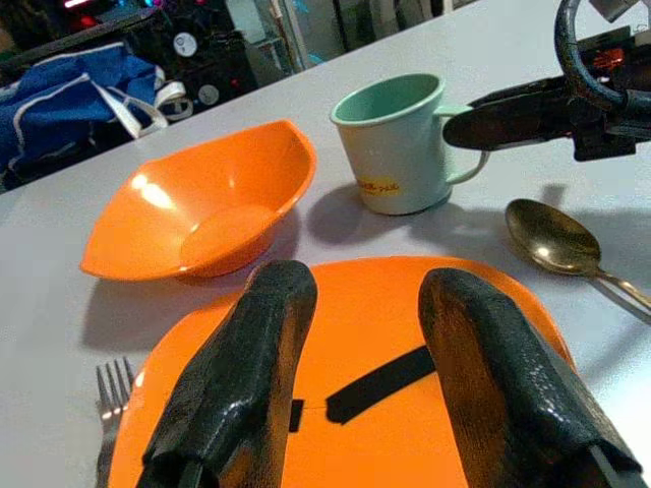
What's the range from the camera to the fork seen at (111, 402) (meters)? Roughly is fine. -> Close to 0.25 meters.
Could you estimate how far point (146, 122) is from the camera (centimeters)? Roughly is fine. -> The camera is 69 centimeters from point (146, 122).
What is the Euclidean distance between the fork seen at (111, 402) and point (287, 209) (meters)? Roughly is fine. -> Roughly 0.16 meters.
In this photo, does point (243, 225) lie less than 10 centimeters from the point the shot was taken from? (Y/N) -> N.
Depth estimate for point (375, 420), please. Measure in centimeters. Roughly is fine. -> Somewhere near 19 centimeters.
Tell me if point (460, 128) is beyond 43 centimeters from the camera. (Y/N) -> N.
